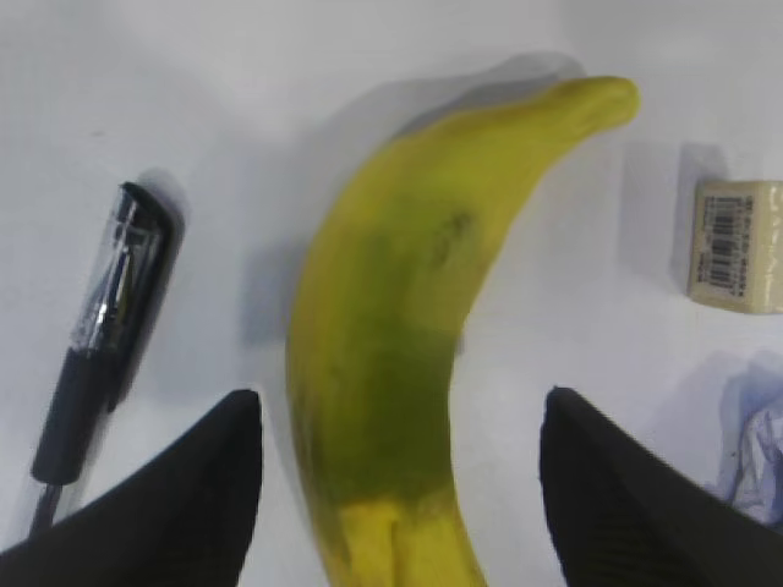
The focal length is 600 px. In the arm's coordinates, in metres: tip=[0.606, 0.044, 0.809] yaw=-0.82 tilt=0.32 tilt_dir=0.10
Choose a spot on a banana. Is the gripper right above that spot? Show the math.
Banana: pixel (422, 329)
Where the gripper would land: (403, 432)
Error right in the picture ≈ 0.003 m
Error up in the picture ≈ 0.022 m
Picture right, in the arm's axes = (cos(yaw), sin(yaw)) = (cos(-0.82), sin(-0.82)) = (0.682, -0.731)
Picture up, in the arm's axes = (-sin(yaw), cos(yaw)) = (0.731, 0.682)
Move = error right · picture right + error up · picture up = 0.003 · (0.682, -0.731) + 0.022 · (0.731, 0.682) = (0.018, 0.013) m
New position = tip + move = (0.606, 0.044) + (0.018, 0.013) = (0.624, 0.057) m
Length of the move = √(0.018² + 0.013²) = 0.022 m
Lined up (within 0.02 m)? 0.022 ≥ 0.02, so no
